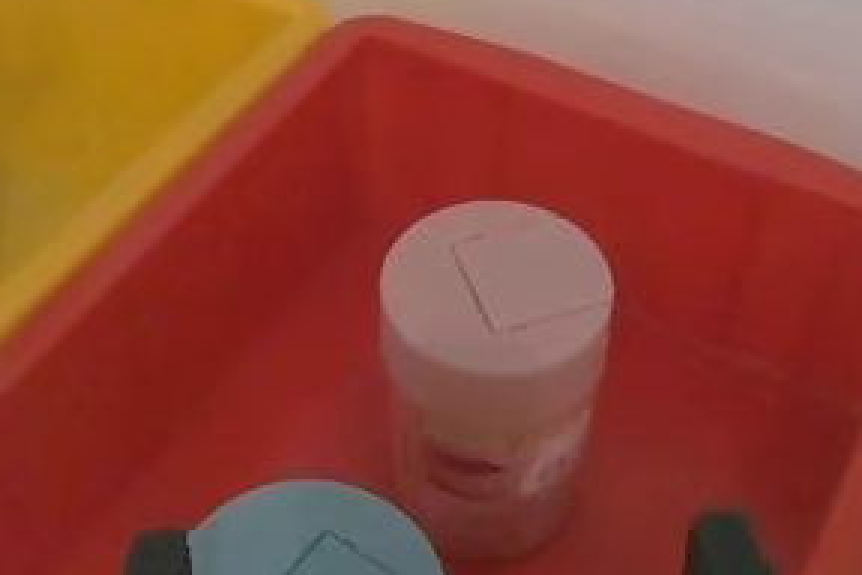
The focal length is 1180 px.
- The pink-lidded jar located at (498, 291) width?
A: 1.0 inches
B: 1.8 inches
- B
